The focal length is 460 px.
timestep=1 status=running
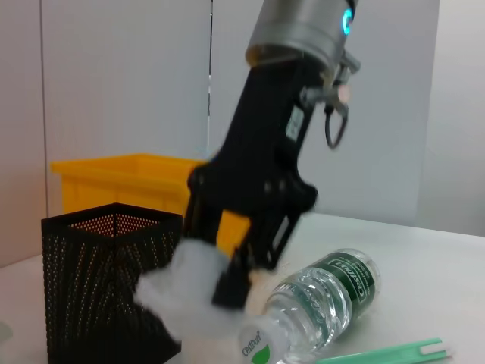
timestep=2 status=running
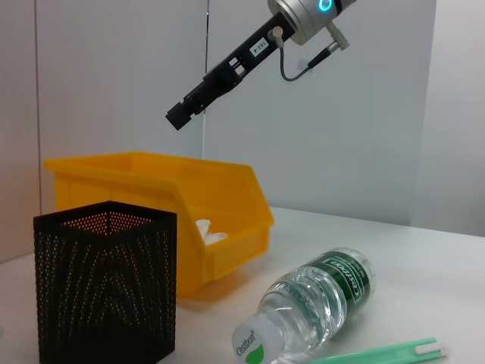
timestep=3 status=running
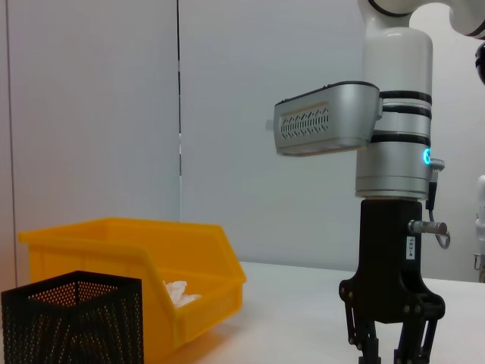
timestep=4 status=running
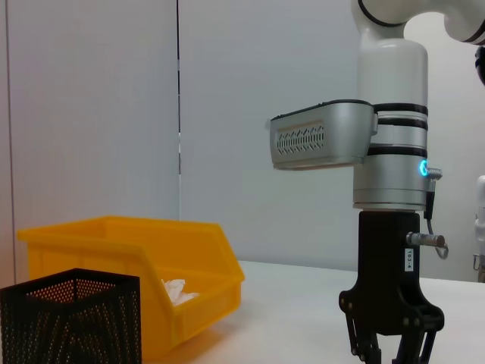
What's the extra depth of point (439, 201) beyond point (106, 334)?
195.3cm

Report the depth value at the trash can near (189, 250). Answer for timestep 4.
55.7cm

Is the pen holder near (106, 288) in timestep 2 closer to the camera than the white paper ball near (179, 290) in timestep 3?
Yes

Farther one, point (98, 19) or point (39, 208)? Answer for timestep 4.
Point (98, 19)

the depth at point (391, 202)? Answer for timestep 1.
79.4cm

